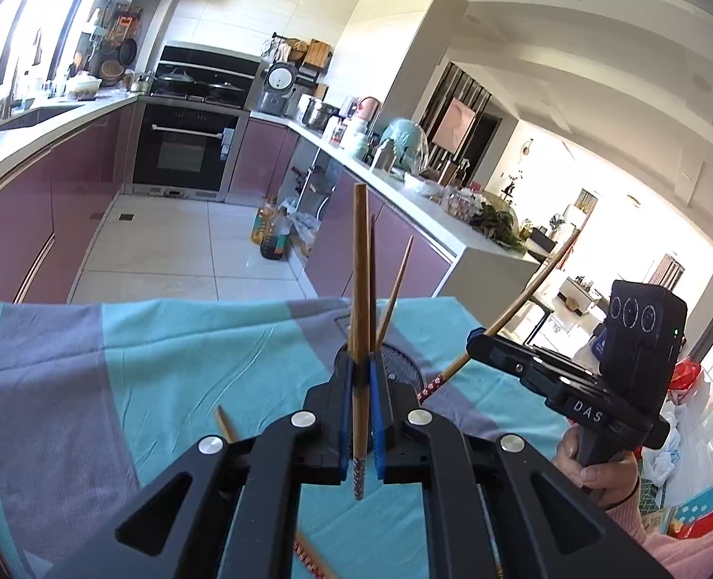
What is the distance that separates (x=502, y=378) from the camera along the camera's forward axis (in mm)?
460

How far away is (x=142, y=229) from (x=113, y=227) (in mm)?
217

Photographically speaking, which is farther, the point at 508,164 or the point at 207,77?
the point at 508,164

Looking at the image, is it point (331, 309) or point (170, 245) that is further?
point (170, 245)

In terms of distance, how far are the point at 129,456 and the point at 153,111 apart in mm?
2276

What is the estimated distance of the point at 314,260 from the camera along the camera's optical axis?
5.197ft

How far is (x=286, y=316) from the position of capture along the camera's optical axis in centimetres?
38.4

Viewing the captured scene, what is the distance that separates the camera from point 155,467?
6.60 inches

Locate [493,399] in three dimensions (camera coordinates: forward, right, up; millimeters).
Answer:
(403, 208, -169)

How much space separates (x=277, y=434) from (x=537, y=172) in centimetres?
580.0

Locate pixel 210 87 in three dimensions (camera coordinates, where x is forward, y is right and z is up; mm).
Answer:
(1669, -1100, 1509)

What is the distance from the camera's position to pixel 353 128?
5.367 ft

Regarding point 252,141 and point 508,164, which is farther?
point 508,164

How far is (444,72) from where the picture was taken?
2.836 metres

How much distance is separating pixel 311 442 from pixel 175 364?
0.249m

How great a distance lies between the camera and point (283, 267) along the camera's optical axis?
1.834 metres

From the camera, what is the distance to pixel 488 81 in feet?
10.109
